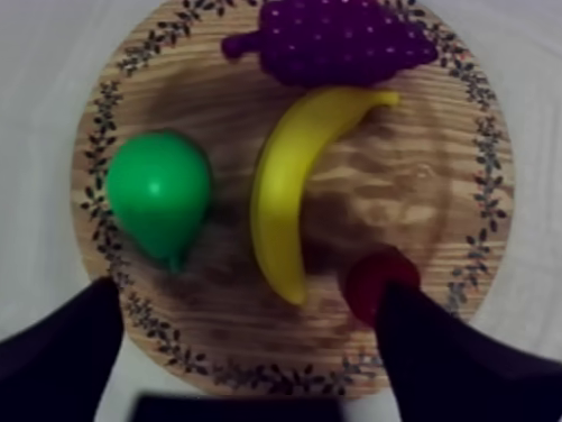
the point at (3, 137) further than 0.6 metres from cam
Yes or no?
No.
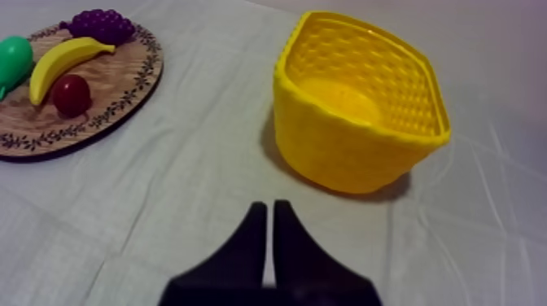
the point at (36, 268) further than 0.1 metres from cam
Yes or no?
Yes.
